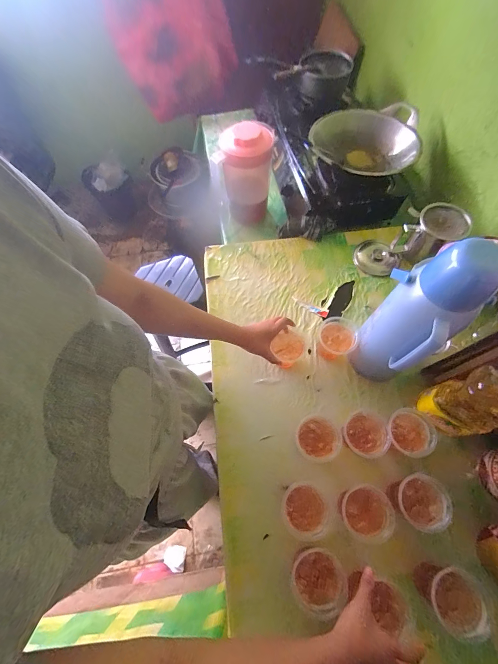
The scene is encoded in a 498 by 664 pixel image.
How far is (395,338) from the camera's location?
556 mm

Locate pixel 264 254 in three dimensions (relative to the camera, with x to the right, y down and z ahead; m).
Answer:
(0.048, -0.241, 0.879)

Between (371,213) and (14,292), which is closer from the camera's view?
(14,292)

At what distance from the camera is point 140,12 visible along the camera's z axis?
1.233 m

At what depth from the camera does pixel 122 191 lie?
1810 millimetres

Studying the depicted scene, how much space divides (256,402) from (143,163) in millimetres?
1840

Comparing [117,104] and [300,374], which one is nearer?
[300,374]

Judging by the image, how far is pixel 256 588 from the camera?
52.5 centimetres

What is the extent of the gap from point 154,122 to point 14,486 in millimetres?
1905

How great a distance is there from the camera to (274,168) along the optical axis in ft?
3.645

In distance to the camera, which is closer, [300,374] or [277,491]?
[277,491]

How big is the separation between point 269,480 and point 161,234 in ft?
5.849

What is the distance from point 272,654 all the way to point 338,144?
1254 mm

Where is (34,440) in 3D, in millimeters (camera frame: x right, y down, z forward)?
(-131, 66, 172)

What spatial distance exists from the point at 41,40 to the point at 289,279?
1.711m

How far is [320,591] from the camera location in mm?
470

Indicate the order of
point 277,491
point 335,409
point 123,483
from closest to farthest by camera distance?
point 123,483, point 277,491, point 335,409

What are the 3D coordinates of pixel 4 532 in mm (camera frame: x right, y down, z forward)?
(-132, 108, 153)

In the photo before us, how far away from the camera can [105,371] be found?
241mm

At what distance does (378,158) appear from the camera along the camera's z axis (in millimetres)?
949

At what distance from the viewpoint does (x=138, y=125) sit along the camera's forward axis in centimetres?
158.5

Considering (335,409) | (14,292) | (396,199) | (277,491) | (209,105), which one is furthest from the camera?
(209,105)

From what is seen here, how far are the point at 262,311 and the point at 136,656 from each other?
2.167 ft
